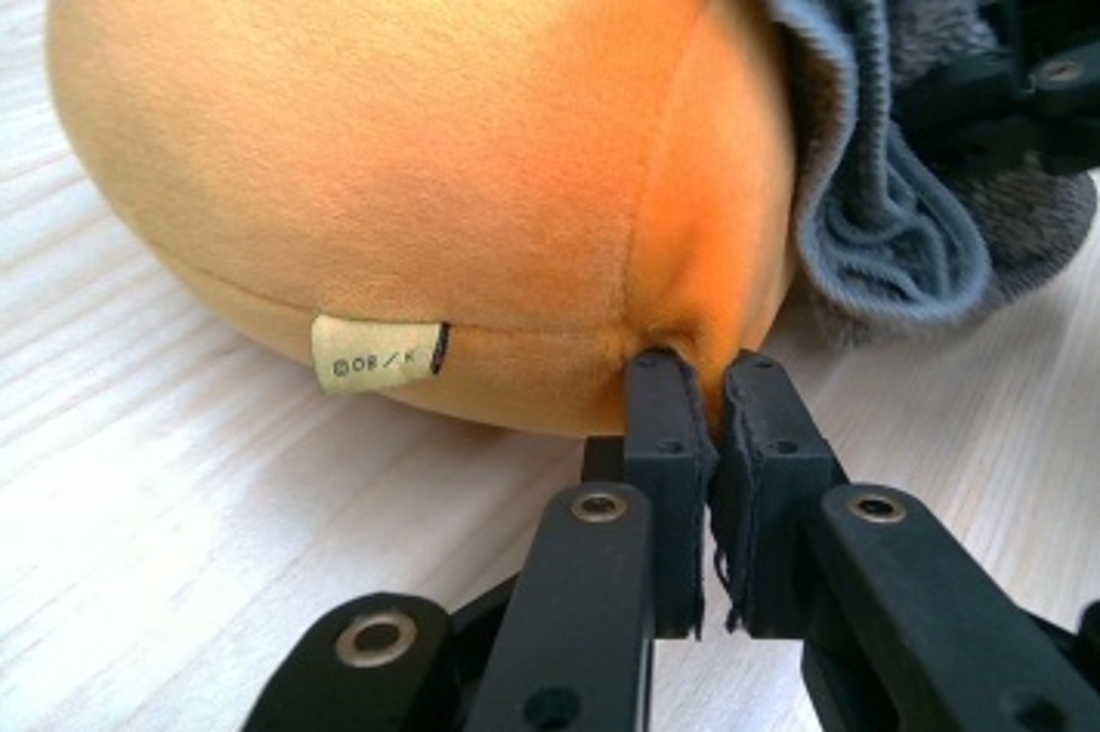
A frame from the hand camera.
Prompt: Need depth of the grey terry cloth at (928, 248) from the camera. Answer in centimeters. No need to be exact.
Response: 14

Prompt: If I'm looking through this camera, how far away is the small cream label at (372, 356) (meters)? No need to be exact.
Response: 0.09

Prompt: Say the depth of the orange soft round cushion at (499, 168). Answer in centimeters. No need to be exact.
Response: 9

